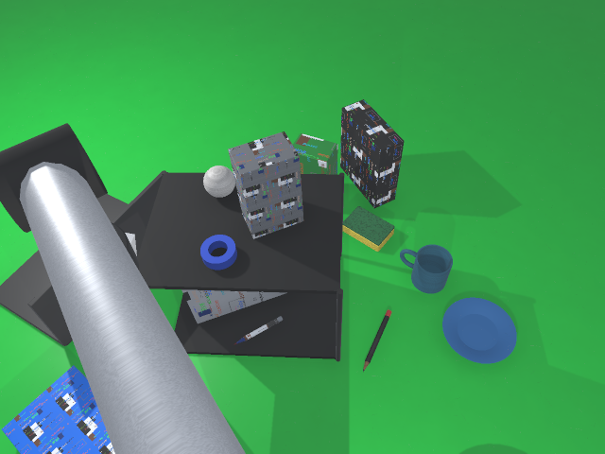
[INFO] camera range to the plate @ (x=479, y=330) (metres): 1.012
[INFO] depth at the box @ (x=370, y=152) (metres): 1.117
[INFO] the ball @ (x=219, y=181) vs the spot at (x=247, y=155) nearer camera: spot at (x=247, y=155)
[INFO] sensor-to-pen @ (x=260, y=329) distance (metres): 1.019
